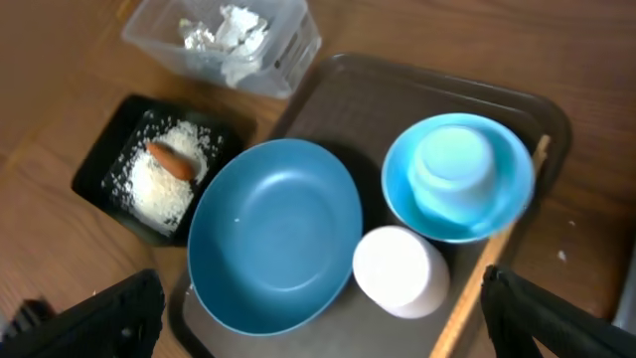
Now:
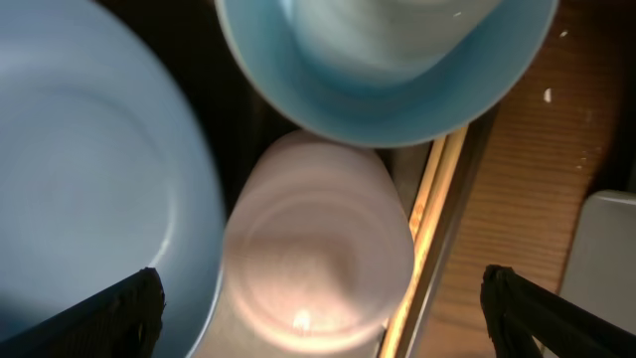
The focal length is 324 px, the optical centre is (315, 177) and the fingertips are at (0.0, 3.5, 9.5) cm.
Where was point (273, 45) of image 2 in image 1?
[404, 198]
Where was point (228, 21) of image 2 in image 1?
[386, 186]
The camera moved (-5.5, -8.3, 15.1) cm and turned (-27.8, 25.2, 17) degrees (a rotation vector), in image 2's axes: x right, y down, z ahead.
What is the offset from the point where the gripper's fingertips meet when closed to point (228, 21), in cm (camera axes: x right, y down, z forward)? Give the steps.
In image 1: (386, 186)
Lens distortion: small, but the point shifts too little to triangulate reliably
Depth: about 11.6 cm
Right of the camera = (x - centre x) * depth / focal length = (228 - 315) * 11.6 / 324 = -3.1 cm
Down from the camera = (y - centre y) * depth / focal length = (21 - 177) * 11.6 / 324 = -5.6 cm
Offset = (right, down, depth) - fingertips = (-3.1, -5.6, 11.6) - (0.0, 3.5, 9.5) = (-3.1, -9.1, 2.1) cm
Between the fingers? no
